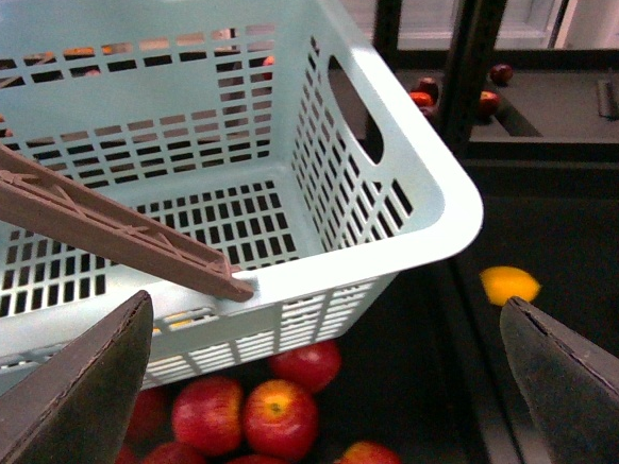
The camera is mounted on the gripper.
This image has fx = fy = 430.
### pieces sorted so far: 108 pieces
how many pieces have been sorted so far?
108 pieces have been sorted so far.

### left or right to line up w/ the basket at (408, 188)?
Right.

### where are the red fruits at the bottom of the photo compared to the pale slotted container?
they're underneath and in front of the pale slotted container.

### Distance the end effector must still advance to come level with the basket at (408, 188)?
Approximately 5.5 inches.

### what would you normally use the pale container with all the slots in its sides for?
it's normally used for holding or carrying things.

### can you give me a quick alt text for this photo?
a pale slotted basket with a brown handle tilted above some shiny red fruit on a dark surface.

